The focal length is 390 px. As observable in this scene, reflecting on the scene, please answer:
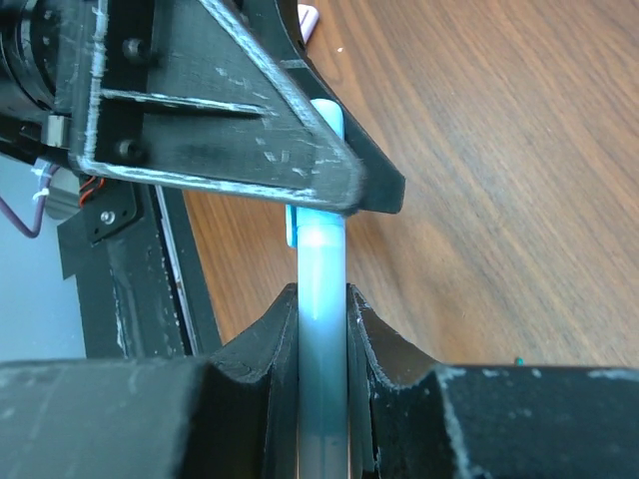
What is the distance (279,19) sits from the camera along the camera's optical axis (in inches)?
5.92

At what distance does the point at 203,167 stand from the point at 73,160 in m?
0.04

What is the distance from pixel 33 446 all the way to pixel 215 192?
8.6cm

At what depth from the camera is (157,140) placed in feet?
0.39

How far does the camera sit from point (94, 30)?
4.28 inches

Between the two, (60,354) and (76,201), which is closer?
(60,354)

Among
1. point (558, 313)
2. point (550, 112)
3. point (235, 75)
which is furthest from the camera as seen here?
point (550, 112)

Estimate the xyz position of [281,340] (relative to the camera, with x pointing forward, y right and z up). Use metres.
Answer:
(0.091, -0.011, -0.022)

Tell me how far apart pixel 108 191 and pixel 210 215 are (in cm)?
13.3

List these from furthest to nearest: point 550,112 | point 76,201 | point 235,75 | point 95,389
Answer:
1. point 76,201
2. point 550,112
3. point 235,75
4. point 95,389

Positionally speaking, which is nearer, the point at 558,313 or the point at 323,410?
the point at 323,410

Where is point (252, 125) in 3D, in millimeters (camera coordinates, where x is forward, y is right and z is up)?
(107, -21, 33)

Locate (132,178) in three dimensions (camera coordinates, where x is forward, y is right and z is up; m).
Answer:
(0.112, -0.056, 0.019)

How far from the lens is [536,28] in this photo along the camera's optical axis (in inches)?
11.18

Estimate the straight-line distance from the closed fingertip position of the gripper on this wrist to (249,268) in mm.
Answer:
196

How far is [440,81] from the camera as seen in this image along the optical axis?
11.95 inches

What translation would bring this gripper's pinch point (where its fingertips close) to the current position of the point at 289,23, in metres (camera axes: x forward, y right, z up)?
(0.008, -0.014, 0.108)

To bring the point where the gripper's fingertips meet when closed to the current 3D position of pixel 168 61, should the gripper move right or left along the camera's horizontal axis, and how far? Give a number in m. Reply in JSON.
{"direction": "left", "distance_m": 0.046}

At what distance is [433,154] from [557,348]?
0.509 ft

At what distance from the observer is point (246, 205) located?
349mm

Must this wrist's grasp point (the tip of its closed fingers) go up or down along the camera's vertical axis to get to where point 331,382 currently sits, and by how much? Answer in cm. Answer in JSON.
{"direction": "down", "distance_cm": 2.1}

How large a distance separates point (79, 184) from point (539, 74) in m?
0.46

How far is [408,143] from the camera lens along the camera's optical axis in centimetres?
30.3

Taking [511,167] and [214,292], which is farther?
[214,292]

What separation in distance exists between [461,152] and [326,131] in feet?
0.70

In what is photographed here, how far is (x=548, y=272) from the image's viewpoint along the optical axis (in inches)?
9.74

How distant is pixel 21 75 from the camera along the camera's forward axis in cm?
15.6
